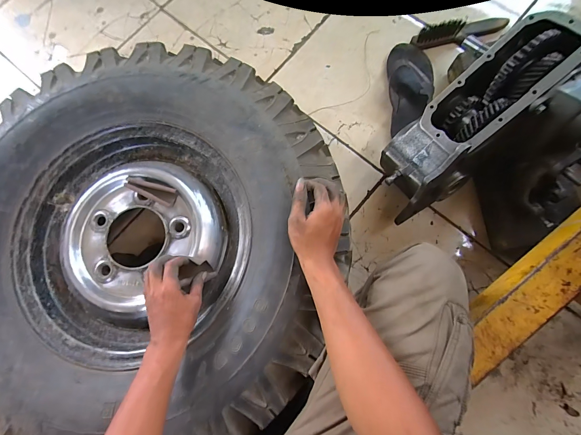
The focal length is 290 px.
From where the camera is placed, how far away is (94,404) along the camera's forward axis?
0.443 meters

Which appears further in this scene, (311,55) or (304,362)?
(311,55)

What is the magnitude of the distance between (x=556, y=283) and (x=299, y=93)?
2.124 feet

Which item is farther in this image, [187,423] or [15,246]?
[15,246]

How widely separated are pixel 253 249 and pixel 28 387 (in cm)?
40.6

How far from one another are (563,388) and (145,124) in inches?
37.94

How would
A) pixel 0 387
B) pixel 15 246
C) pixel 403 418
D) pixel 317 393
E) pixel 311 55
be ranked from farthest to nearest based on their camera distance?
pixel 311 55
pixel 15 246
pixel 0 387
pixel 317 393
pixel 403 418

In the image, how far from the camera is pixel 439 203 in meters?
0.690

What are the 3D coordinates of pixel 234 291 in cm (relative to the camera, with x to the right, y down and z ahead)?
(-9.5, 12.7, 49.8)

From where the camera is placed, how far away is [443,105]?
0.552 m

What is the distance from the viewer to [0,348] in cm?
47.1

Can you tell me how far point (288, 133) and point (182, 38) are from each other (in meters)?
0.509

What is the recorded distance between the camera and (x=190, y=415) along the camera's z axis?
43.1 cm

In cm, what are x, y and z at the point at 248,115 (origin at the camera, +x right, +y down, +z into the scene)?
(-7.4, -18.0, 51.4)

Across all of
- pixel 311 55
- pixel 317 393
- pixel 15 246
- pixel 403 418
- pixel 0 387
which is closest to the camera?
pixel 403 418

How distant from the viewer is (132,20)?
2.615 ft

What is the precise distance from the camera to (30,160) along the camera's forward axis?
21.33 inches

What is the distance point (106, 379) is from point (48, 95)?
1.706ft

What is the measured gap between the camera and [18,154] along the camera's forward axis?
0.534 metres

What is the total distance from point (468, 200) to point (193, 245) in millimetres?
605

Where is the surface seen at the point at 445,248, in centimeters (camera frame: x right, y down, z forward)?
(35.0, 7.1, 66.1)

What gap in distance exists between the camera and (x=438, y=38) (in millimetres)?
698

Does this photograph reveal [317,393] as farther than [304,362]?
No
